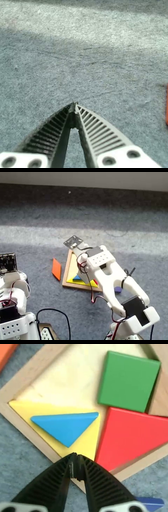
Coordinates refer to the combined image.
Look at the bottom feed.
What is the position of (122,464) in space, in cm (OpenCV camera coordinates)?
(3.3, 3.1, 13.2)

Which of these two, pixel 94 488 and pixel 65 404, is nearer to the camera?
pixel 94 488

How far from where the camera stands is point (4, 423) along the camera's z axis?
0.429ft

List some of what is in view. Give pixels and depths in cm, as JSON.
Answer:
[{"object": "yellow triangle", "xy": [88, 440], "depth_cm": 12.4}, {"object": "red triangle", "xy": [137, 435], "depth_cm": 12.0}, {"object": "small blue triangle", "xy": [65, 426], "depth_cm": 11.4}, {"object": "square wooden tray", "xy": [25, 375], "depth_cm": 10.9}, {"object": "green square", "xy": [128, 381], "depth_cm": 10.4}]

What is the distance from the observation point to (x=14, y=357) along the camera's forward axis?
0.111 m

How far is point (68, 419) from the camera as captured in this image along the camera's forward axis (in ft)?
0.368

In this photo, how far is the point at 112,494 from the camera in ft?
0.272

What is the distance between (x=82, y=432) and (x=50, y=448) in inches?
1.25

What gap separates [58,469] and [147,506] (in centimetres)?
10.4

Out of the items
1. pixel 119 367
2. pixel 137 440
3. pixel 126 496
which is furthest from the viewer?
pixel 137 440

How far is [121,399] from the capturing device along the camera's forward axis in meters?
0.109

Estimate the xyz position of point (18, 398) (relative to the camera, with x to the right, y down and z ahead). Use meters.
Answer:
(-0.048, -0.022, 0.118)

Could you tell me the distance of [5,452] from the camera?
0.466ft

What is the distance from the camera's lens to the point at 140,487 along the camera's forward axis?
0.151m

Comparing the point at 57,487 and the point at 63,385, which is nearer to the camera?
the point at 57,487

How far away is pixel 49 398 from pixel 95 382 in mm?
36

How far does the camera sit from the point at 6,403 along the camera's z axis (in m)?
0.116

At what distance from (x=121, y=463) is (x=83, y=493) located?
5.5 cm
